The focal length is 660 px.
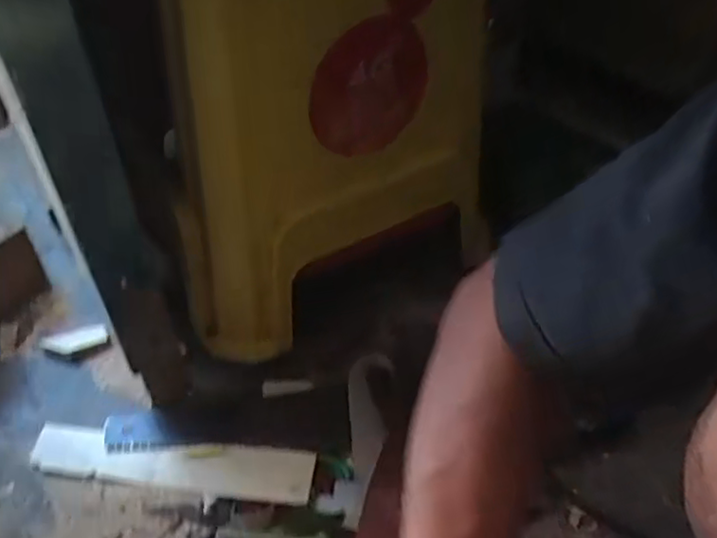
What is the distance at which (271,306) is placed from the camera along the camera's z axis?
0.656 m

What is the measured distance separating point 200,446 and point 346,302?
207mm

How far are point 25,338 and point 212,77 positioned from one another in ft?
1.164

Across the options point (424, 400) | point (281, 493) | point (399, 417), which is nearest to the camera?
point (424, 400)

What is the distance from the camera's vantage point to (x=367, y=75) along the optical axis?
57.0 cm

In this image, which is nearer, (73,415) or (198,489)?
(198,489)

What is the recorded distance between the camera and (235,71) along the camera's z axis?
66.2 cm

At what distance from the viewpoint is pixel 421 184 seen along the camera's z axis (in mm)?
662

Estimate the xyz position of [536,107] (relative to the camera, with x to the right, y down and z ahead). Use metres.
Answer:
(0.225, -0.208, 0.924)

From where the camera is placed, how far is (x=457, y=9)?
60.3 cm

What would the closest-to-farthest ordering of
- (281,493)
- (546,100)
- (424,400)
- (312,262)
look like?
(424,400)
(281,493)
(312,262)
(546,100)

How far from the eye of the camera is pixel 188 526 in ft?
1.807

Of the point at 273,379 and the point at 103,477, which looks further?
the point at 273,379

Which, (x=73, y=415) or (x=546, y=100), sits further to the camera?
(x=546, y=100)

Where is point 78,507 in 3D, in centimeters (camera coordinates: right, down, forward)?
(-25.5, 21.6, 56.1)

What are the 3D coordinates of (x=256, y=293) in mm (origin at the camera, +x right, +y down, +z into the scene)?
(-104, 24, 651)

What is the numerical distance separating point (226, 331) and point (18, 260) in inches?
10.75

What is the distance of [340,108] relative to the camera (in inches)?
22.76

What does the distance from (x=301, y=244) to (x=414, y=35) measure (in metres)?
0.201

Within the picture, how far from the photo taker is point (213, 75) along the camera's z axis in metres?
0.660

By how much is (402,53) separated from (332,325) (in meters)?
0.270

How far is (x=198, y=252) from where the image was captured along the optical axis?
2.036ft

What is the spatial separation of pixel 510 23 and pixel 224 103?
1.516 feet
